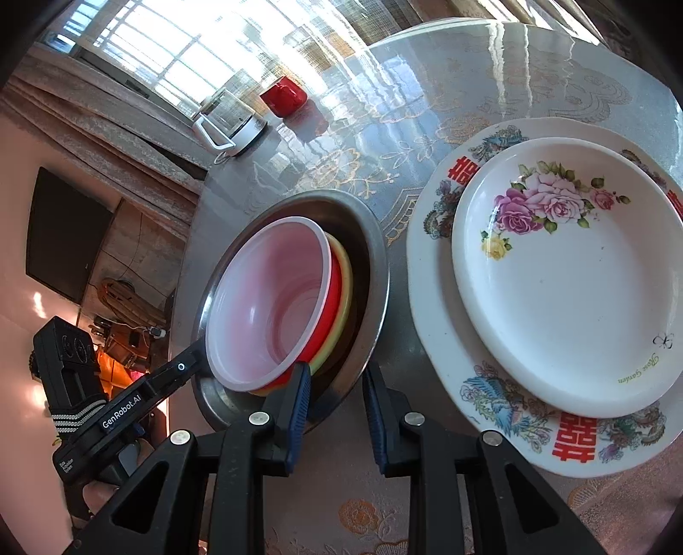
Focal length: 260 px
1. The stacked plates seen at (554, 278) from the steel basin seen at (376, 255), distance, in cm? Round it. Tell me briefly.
approx 9cm
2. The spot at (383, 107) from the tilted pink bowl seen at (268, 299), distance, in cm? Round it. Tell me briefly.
approx 30cm
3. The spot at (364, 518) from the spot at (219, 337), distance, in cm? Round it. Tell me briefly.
approx 15cm
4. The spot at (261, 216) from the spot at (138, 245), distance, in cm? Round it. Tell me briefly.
approx 149cm
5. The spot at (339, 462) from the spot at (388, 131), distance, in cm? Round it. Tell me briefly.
approx 32cm
